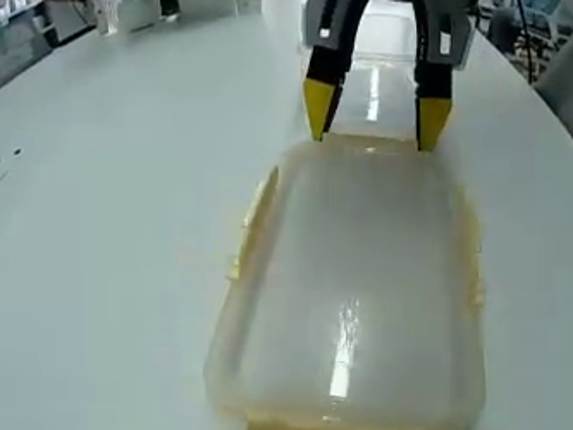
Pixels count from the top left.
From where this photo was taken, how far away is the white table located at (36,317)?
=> Approximately 17 cm
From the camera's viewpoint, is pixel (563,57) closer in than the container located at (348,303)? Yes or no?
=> No
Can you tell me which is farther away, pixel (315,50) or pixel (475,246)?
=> Pixel (315,50)
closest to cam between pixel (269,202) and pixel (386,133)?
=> Pixel (269,202)
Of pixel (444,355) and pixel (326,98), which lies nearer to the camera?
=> Pixel (444,355)
